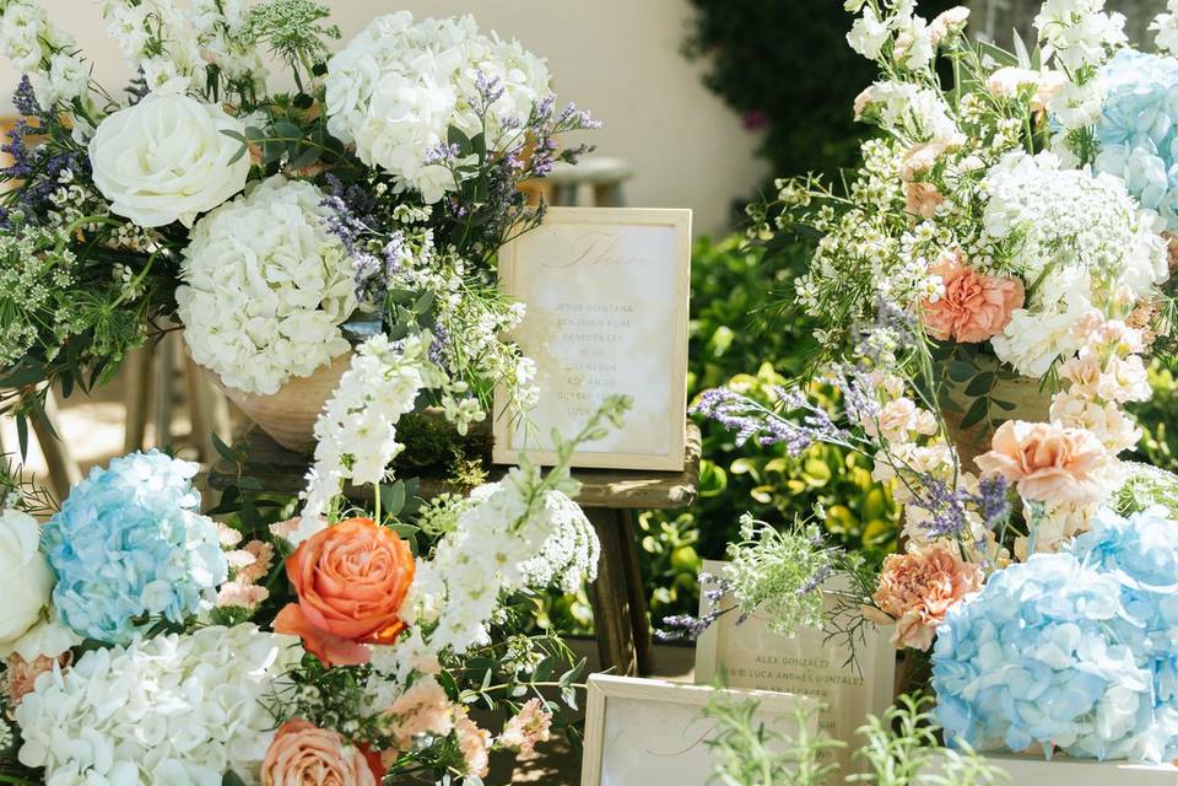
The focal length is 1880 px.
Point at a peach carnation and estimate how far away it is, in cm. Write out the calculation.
Location: (1047, 461)
Edges: (983, 453), (1098, 473)
Size in pixels = sqrt((1098 - 983)^2 + (473 - 453)^2) = 117 px
Real size: about 8.5 cm
Distance = focal length * real size / size in pixels = 1880 * 8.5 / 117 = 136.6 cm
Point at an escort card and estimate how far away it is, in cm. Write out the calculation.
Location: (601, 333)
Edges: (599, 466), (604, 208)
Size in pixels = sqrt((604 - 599)^2 + (466 - 208)^2) = 258 px
Real size: about 23.3 cm
Distance = focal length * real size / size in pixels = 1880 * 23.3 / 258 = 169.8 cm
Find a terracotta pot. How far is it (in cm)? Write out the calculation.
Location: (290, 404)
Edges: (246, 415), (350, 365)
Size in pixels = sqrt((350 - 246)^2 + (415 - 365)^2) = 115 px
Real size: about 10.3 cm
Distance = focal length * real size / size in pixels = 1880 * 10.3 / 115 = 168.4 cm
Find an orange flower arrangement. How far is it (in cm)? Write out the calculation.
Location: (347, 591)
Edges: (315, 656), (379, 526)
Size in pixels = sqrt((379 - 315)^2 + (656 - 526)^2) = 145 px
Real size: about 10.5 cm
Distance = focal length * real size / size in pixels = 1880 * 10.5 / 145 = 136.1 cm
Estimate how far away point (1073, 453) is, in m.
1.360
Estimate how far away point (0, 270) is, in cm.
158.1
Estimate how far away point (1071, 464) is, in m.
1.363
